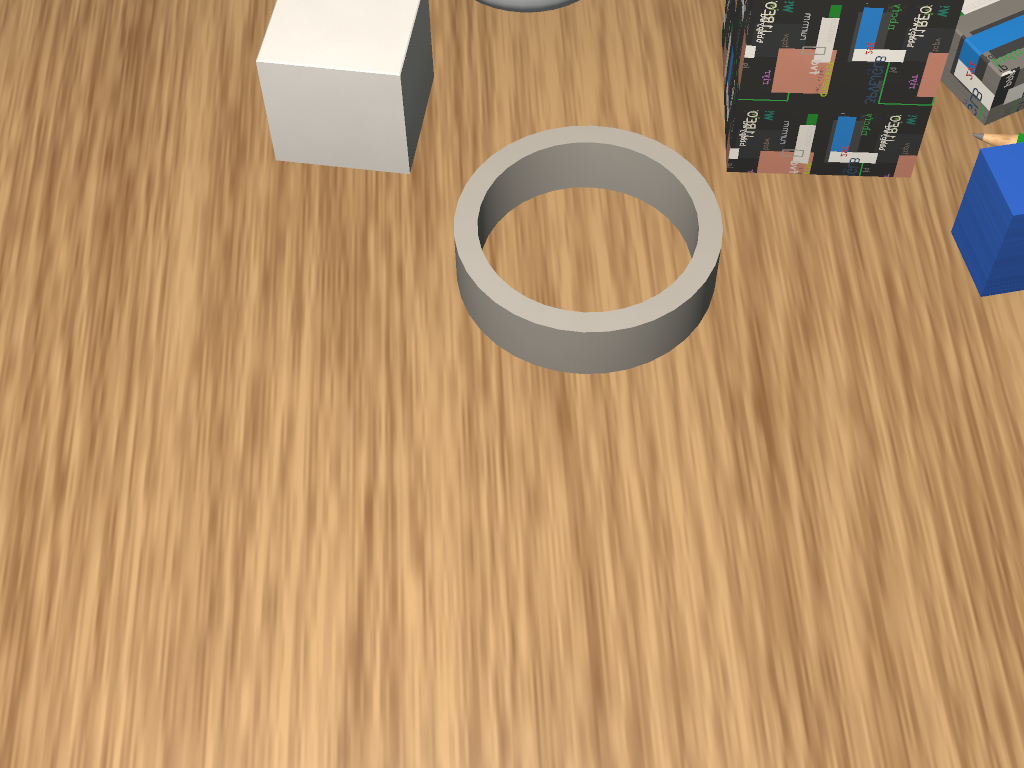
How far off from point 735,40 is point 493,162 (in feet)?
0.327

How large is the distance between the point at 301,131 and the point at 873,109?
0.205m

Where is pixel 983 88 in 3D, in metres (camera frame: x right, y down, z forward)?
(0.176, -0.110, 0.569)

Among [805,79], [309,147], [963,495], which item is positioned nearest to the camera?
[963,495]

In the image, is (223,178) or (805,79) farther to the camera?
(223,178)

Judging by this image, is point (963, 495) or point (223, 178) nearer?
point (963, 495)

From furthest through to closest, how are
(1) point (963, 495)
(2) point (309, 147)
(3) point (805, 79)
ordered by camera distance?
(2) point (309, 147), (3) point (805, 79), (1) point (963, 495)

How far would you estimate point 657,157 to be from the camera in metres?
0.540

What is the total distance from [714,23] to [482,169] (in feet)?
0.450

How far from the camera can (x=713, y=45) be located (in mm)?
605

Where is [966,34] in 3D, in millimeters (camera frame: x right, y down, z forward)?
(170, -131, 569)

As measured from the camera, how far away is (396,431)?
505 mm

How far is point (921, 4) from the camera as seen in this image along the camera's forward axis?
0.496 m

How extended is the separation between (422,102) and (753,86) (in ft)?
0.417

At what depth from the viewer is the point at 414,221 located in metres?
0.556

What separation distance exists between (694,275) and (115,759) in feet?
0.781

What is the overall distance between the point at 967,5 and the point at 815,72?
9.5cm

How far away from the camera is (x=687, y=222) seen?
54.0 cm

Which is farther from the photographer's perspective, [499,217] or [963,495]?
[499,217]

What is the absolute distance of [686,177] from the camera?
0.534 metres

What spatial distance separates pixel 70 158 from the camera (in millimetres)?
575

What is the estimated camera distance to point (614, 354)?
20.02 inches

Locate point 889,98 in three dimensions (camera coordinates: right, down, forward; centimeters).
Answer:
(13.2, -10.0, 53.1)
